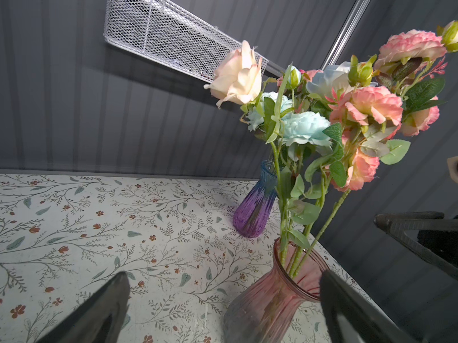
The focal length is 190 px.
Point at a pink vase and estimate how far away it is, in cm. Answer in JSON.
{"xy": [259, 315], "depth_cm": 30.9}
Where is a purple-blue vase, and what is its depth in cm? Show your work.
Position in the image: (251, 215)
Opposite edges: (248, 194), (272, 206)
Span in the image = √((272 − 248)² + (206 − 194)²) = 27 px
True span ≈ 7.9 cm
Depth = focal length × true span ÷ span in the image = 190 × 7.9 ÷ 27 = 55.6 cm
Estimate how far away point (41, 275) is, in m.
0.335
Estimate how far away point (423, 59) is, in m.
0.203
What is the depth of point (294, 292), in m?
0.259
